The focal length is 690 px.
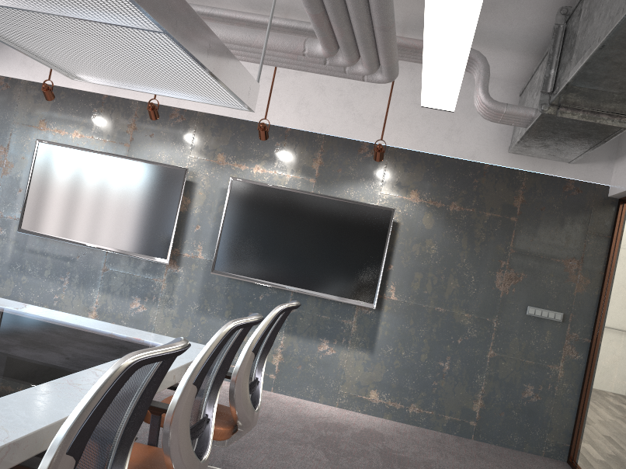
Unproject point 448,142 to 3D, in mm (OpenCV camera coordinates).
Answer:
(1279, -868, 6482)

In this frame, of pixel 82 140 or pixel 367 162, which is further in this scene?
pixel 82 140

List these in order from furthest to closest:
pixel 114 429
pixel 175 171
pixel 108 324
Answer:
pixel 175 171 → pixel 108 324 → pixel 114 429

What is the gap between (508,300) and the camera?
6345 millimetres

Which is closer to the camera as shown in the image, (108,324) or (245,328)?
(245,328)

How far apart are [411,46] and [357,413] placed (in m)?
3.37

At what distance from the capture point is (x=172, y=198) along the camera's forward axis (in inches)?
265

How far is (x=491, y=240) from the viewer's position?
21.0 ft

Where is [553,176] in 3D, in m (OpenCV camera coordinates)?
(2.22, -0.53, 6.33)

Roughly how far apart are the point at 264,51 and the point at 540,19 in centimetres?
195

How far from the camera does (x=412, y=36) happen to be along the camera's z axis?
5746mm

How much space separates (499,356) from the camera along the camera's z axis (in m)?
6.34

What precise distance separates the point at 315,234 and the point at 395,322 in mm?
1120

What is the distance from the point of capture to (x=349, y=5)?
3.75 metres

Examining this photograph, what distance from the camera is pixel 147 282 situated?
6863mm

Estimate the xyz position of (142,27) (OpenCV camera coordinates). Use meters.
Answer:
(-0.77, -0.94, 3.12)

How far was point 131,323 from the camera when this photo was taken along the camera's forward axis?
22.5 ft

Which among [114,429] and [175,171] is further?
[175,171]

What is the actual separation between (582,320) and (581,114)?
2515mm

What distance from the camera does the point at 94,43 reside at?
12.3 ft

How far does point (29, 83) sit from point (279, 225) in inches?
120

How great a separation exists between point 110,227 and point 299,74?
7.82ft

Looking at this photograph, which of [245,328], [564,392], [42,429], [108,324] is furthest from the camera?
[564,392]
